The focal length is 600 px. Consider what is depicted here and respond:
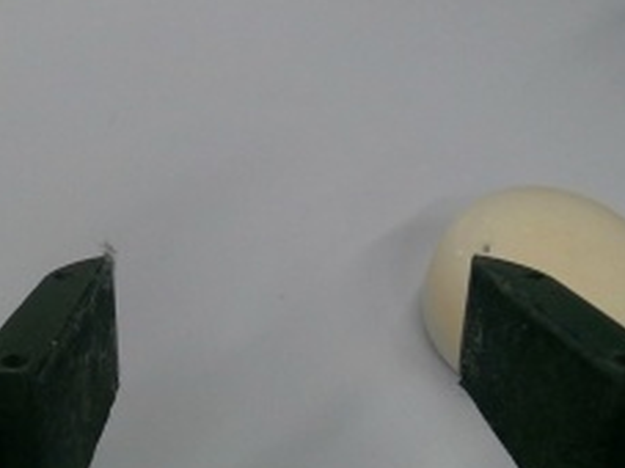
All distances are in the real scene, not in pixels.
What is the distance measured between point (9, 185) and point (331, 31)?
0.17 meters

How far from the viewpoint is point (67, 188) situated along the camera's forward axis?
0.735 ft

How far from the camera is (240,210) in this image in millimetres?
225

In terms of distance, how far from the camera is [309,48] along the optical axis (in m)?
0.29

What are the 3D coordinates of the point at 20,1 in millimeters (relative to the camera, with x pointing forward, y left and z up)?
(297, 152, 121)

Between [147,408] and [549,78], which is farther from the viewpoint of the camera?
[549,78]

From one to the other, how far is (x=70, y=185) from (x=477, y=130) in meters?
0.17

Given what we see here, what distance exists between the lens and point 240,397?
0.18 metres

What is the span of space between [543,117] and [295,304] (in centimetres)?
14.5

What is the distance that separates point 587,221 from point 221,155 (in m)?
0.13

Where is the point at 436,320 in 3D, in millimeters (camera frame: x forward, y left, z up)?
(194, -38, -27)

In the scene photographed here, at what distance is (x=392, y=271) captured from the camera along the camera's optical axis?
0.21 m

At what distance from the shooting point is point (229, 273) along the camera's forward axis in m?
0.21

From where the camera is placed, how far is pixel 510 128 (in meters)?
0.27

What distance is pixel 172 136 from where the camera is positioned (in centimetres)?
24.6

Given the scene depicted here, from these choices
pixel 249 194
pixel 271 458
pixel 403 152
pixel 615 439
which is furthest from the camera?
pixel 403 152

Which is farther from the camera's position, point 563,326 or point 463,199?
point 463,199
